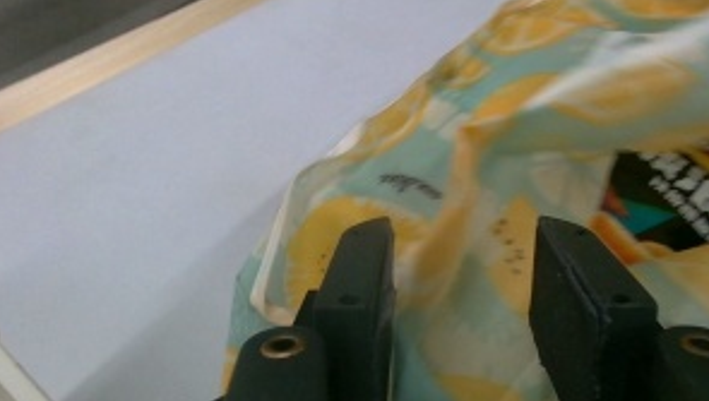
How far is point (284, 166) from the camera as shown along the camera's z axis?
291mm

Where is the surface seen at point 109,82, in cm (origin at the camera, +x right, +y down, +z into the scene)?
(-14.7, -7.1, 33.8)

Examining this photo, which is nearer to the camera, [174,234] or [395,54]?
[174,234]

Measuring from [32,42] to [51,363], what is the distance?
1544 mm

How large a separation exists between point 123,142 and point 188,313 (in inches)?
4.66

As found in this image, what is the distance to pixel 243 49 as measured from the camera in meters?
0.36

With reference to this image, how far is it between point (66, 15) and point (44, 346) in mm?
1606

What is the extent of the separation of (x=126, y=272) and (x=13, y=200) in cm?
7.8

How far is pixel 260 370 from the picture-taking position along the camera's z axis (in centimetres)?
6.5

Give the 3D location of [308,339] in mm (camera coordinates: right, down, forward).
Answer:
(-6, 19, 71)

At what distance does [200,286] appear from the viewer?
0.25 meters

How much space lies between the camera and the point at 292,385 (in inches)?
2.46

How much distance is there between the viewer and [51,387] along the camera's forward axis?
0.717 feet

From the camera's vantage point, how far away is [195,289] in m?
0.24

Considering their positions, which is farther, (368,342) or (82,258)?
(82,258)

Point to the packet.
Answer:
[707, 195]

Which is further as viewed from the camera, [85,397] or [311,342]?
[85,397]

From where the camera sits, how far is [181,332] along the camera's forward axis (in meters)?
0.23
